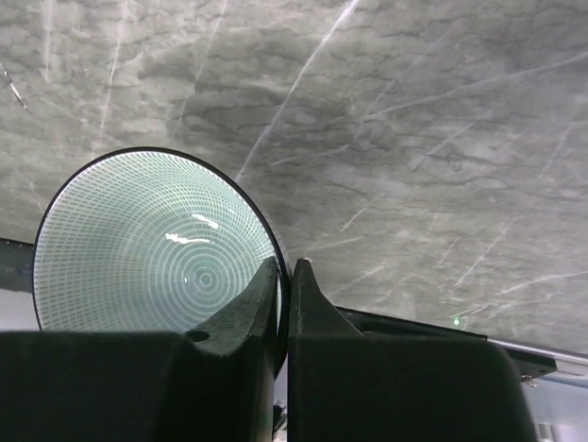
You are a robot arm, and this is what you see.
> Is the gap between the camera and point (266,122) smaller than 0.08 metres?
no
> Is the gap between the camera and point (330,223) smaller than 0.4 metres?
yes
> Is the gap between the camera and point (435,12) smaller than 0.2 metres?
yes
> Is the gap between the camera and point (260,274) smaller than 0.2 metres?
yes
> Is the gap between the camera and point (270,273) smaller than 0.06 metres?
no
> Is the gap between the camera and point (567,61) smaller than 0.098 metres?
no
